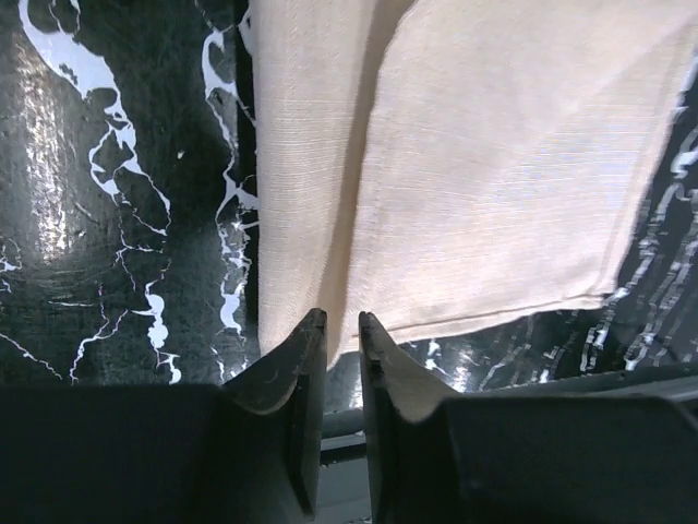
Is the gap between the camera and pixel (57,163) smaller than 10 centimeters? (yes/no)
No
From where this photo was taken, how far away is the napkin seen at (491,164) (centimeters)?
22 centimeters
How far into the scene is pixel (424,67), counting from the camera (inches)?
7 inches
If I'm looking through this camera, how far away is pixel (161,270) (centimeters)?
18 centimeters
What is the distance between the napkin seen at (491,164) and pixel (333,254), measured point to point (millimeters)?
95 millimeters
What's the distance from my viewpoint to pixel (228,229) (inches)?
7 inches
